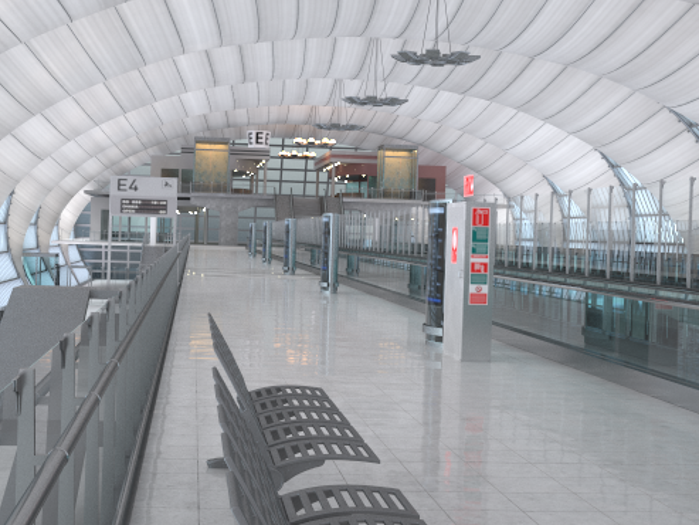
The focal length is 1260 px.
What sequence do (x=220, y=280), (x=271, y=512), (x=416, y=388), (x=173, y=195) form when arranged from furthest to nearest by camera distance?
(x=220, y=280)
(x=173, y=195)
(x=416, y=388)
(x=271, y=512)

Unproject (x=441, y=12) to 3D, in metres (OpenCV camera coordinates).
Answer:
(4.54, -12.33, 61.68)

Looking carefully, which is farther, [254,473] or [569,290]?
[569,290]

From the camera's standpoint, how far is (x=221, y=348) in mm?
6100

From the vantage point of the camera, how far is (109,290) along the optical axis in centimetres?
2794

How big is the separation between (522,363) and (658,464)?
245 inches

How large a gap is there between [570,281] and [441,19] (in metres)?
45.5

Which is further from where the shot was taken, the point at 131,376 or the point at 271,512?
the point at 131,376

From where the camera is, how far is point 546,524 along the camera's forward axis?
6265 mm

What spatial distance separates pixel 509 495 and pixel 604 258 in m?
11.5

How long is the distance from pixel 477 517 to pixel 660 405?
5.11m

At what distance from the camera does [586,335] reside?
13924 mm

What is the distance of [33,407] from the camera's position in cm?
281

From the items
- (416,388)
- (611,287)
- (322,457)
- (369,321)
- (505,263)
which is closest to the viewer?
(322,457)

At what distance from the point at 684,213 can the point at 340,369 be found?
194 inches

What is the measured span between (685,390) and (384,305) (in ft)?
47.6

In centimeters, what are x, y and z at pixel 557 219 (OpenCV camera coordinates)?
(337, -70, 2040)

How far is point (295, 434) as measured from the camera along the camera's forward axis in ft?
19.3

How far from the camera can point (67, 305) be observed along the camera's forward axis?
27.0m

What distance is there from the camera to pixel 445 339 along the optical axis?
15178 mm

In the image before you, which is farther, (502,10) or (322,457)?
(502,10)

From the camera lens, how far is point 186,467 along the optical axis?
7.40 meters

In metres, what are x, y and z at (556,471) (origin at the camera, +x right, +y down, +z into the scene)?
(1.25, 1.27, 7.69)
